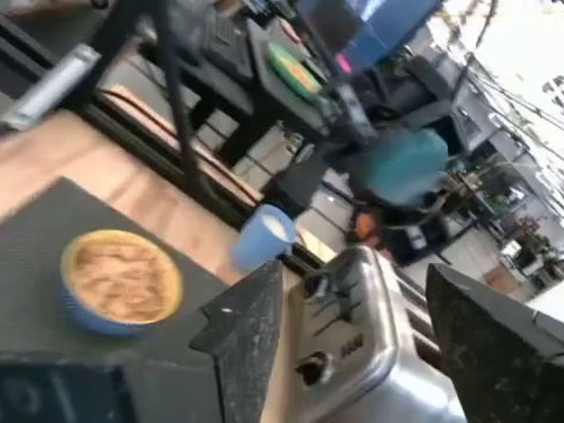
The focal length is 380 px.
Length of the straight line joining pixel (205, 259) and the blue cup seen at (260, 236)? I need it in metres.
0.094m.
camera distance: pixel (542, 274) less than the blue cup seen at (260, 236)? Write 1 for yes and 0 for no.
0
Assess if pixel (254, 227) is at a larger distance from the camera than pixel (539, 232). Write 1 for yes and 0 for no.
0
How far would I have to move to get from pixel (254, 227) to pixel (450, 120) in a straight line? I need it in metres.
0.368m.
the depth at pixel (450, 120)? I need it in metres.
0.348m.
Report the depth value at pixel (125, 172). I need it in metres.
0.635m.
